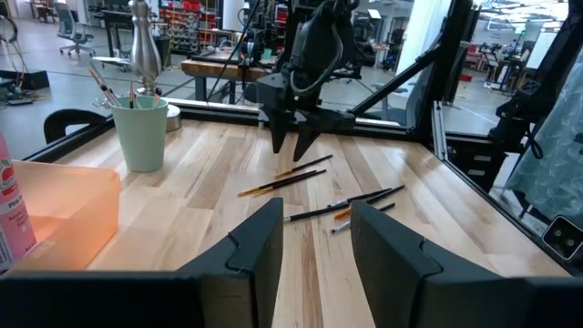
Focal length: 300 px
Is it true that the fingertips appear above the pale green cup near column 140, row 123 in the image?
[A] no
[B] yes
[A]

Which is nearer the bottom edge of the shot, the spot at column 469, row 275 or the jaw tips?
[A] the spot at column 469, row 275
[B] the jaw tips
[A]

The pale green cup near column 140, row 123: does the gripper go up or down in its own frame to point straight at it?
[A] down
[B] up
[A]

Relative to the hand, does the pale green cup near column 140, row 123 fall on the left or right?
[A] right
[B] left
[B]

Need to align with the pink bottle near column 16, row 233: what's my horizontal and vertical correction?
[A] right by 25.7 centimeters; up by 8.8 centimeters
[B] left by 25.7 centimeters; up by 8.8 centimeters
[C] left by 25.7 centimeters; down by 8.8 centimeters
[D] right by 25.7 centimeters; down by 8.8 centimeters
[C]

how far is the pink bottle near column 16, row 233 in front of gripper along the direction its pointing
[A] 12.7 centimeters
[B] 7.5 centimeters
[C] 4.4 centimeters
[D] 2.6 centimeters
[A]

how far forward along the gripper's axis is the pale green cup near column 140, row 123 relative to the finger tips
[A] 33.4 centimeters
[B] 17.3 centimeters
[A]

